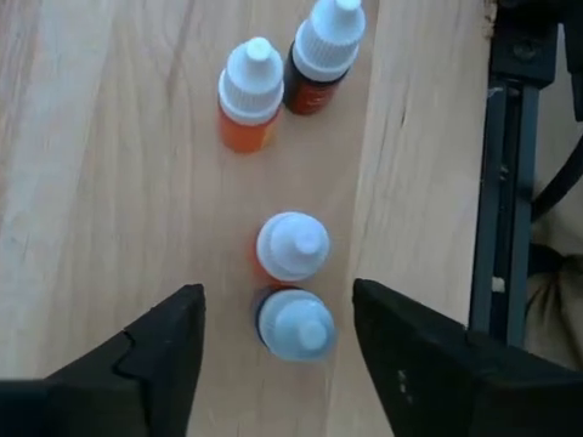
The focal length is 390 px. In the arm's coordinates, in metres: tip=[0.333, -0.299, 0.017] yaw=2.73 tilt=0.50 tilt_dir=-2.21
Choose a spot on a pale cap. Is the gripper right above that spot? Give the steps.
Pale cap: at (296, 327)
Spot straight below the gripper: (276, 291)
Gap right in the image ≈ -0.001 m
Gap up in the image ≈ -0.007 m
Image right, in the arm's axes = (cos(yaw), sin(yaw)) = (cos(2.73), sin(2.73)) = (-0.916, 0.400)
Image up, in the arm's axes = (-sin(yaw), cos(yaw)) = (-0.400, -0.916)
Move = gap right × image right + gap up × image up = -0.001 × (-0.916, 0.400) + (-0.007) × (-0.400, -0.916) = (0.004, 0.006) m
New position = tip + move = (0.333, -0.299) + (0.004, 0.006) = (0.337, -0.293) m
Distance to move = √(0.004² + 0.006²) = 0.007 m
Lined up (within 0.02 m)? 0.007 < 0.02, so yes
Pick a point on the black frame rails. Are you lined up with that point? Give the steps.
Black frame rails: at (505, 182)
Spot straight below the gripper: (276, 291)
Gap right in the image ≈ 0.087 m
Gap up in the image ≈ 0.037 m
Image right, in the arm's axes = (cos(yaw), sin(yaw)) = (cos(2.73), sin(2.73)) = (-0.916, 0.400)
Image up, in the arm's axes = (-sin(yaw), cos(yaw)) = (-0.400, -0.916)
Move = gap right × image right + gap up × image up = 0.087 × (-0.916, 0.400) + 0.037 × (-0.400, -0.916) = (-0.094, 0.001) m
New position = tip + move = (0.333, -0.299) + (-0.094, 0.001) = (0.239, -0.298) m
Distance to move = √((-0.094)² + 0.001²) = 0.094 m
Lined up (within 0.02 m)? 0.094 ≥ 0.02, so no
